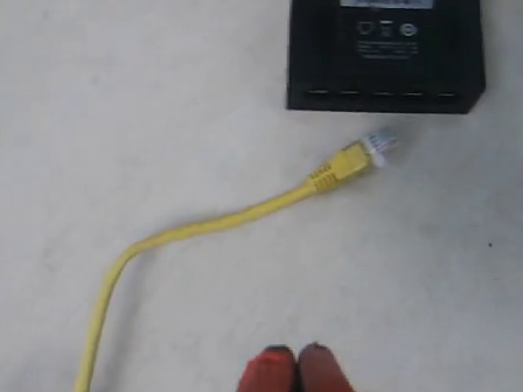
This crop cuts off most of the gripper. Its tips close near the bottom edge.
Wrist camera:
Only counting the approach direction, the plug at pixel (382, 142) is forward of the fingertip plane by 12.9 cm.
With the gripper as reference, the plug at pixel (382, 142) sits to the right.
